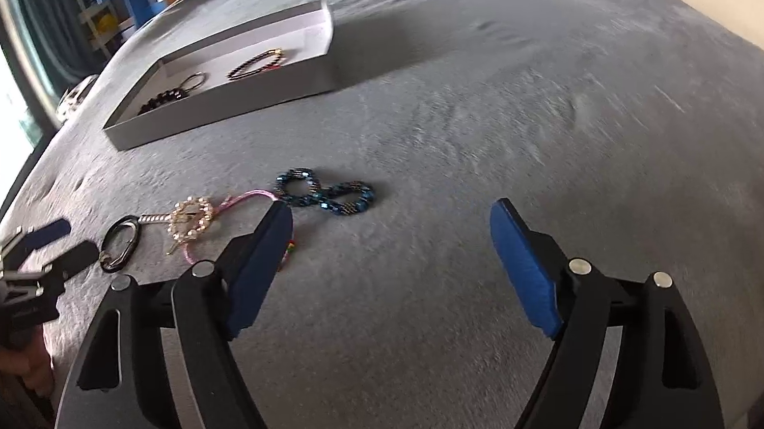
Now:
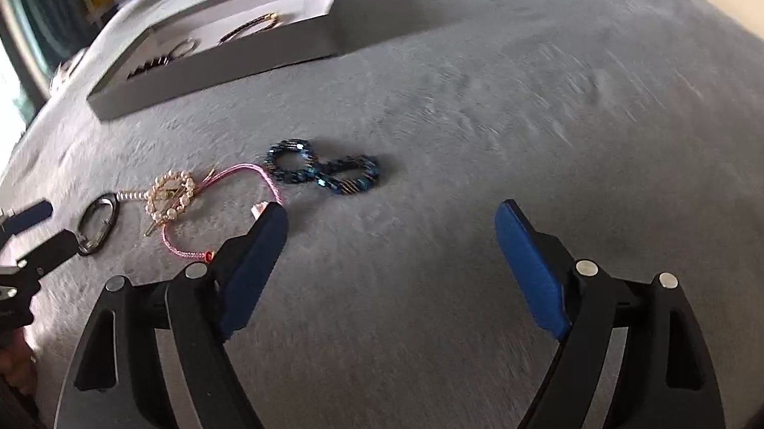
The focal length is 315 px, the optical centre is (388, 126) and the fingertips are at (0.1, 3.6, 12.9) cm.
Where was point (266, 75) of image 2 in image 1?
[272, 109]
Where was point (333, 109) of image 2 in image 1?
[334, 141]
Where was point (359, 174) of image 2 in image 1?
[356, 198]
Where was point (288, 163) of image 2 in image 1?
[295, 189]
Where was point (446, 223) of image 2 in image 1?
[430, 238]
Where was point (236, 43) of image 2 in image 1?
[243, 79]
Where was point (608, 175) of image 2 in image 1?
[580, 193]
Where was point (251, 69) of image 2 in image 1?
[258, 104]
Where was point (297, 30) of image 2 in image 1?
[298, 68]
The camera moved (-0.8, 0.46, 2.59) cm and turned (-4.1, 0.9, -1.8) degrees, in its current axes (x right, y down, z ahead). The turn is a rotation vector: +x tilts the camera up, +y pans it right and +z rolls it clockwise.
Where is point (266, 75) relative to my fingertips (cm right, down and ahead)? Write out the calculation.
In image 1: (272, 109)
Lens distortion: small
Without the rotation = (272, 109) rotated by (4.1, -0.9, 1.8) degrees = (266, 82)
Disparity in y = 82 − 75 = 7 px, too small to triangulate
Estimated depth ≈ 25.1 cm
Right of the camera ≈ -10.4 cm
Down from the camera ≈ -4.3 cm
From the fingertips = (right, down, depth) − fingertips = (-10.4, -4.3, 25.1) − (0.1, 3.6, 12.9) = (-10.5, -7.9, 12.2) cm
Is that point where the fingertips would close? no
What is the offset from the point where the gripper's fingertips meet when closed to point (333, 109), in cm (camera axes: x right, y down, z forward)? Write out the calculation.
In image 1: (334, 141)
Lens distortion: small
Without the rotation = (334, 141) rotated by (4.1, -0.9, 1.8) degrees = (329, 117)
Disparity in y = 117 − 109 = 8 px, too small to triangulate
Estimated depth ≈ 20.7 cm
Right of the camera = (x − centre x) × depth ÷ focal length = (333 − 388) × 20.7 ÷ 315 = -3.6 cm
Down from the camera = (y − centre y) × depth ÷ focal length = (109 − 126) × 20.7 ÷ 315 = -1.1 cm
From the fingertips = (right, down, depth) − fingertips = (-3.6, -1.1, 20.7) − (0.1, 3.6, 12.9) = (-3.7, -4.7, 7.8) cm
Is that point where the fingertips would close? no
